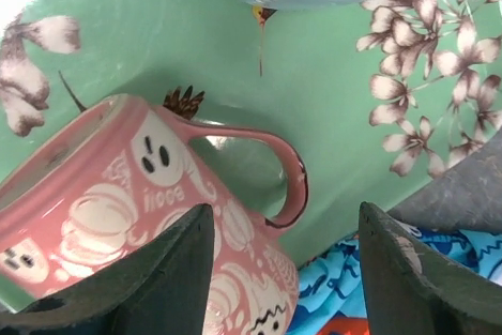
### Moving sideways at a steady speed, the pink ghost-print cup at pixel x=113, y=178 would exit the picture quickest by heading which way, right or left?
Left

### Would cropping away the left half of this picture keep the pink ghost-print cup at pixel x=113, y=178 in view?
No

